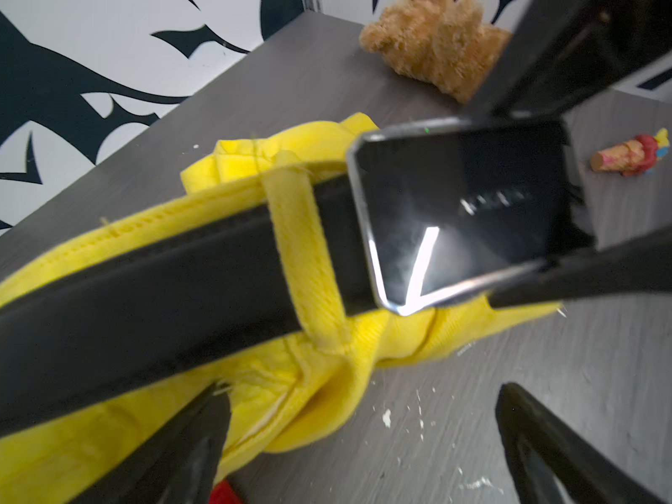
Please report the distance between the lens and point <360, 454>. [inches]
8.9 inches
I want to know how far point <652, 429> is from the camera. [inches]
8.1 inches
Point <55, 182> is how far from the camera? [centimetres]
43.0 centimetres
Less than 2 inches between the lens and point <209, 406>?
no
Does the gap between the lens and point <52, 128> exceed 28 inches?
no
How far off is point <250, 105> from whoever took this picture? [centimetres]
46.9 centimetres
